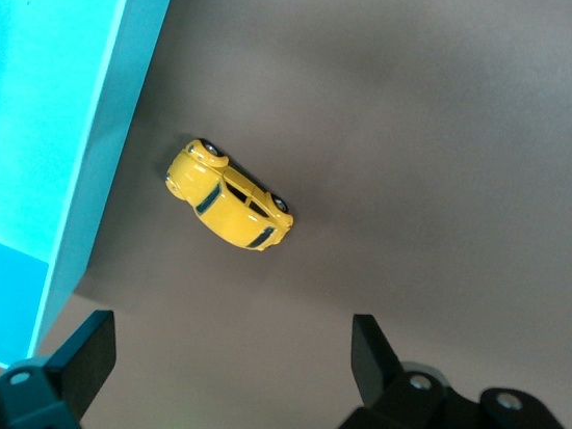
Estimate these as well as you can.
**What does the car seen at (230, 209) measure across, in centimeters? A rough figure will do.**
5 centimeters.

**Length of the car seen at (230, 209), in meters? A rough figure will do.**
0.11 meters.

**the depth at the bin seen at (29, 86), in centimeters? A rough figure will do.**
30 centimeters.

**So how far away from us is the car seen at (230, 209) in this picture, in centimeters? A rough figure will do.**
30 centimeters.

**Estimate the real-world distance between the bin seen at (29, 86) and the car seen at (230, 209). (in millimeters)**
179 millimeters.

